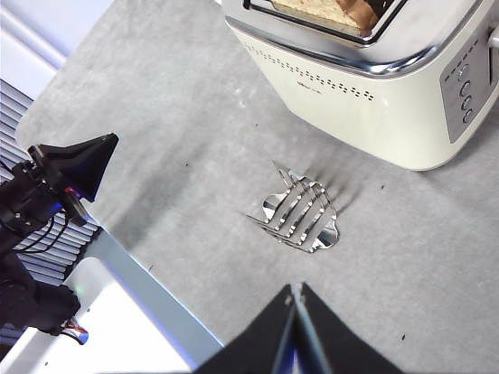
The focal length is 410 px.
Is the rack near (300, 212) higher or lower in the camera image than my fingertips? higher
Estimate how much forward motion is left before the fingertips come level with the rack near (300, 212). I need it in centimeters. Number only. 35.9
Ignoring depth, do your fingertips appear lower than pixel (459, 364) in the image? no
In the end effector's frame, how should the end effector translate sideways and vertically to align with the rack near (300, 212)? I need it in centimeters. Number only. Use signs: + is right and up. (0.5, -10.5)
